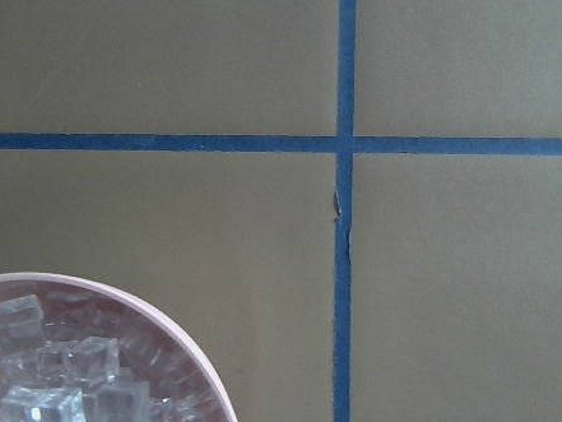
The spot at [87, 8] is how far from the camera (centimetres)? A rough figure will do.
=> 36 centimetres
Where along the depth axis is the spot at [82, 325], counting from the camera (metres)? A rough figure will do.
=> 0.32 metres
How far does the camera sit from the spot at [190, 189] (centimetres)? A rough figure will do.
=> 36 centimetres
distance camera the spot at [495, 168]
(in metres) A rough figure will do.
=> 0.36 metres
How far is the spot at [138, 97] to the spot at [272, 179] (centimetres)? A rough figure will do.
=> 10 centimetres
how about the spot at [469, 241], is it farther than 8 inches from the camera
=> yes
